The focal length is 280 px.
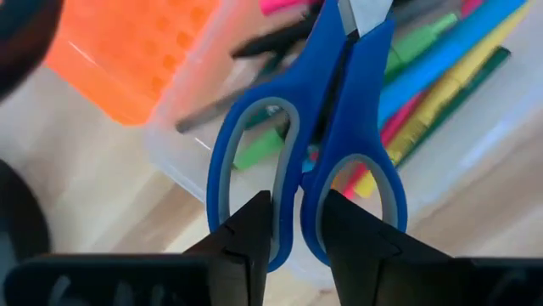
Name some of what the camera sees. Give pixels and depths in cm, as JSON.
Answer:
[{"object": "pens", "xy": [424, 76], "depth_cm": 12.6}, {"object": "blue scissors", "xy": [327, 127], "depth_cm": 9.1}]

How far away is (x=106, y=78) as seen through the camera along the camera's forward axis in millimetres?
174

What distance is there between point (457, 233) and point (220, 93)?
0.521 feet

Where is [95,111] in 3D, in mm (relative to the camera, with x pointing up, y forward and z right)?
(31, 193, -126)

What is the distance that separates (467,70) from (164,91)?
0.550 ft

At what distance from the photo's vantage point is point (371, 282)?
0.063 meters

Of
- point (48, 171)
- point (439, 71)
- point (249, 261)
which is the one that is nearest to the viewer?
point (249, 261)

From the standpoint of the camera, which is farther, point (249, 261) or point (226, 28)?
point (226, 28)

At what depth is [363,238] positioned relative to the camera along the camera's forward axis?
2.64 inches

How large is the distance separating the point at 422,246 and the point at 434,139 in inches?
4.27

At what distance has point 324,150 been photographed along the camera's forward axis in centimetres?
9.1

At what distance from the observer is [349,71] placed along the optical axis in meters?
0.086

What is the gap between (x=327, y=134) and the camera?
3.55 inches

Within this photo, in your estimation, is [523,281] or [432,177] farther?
[432,177]

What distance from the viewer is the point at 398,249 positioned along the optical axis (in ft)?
0.199

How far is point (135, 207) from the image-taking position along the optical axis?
0.659 feet

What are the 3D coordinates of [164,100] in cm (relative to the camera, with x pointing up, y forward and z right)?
(3.5, 17.5, -7.0)

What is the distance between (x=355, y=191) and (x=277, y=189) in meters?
0.077
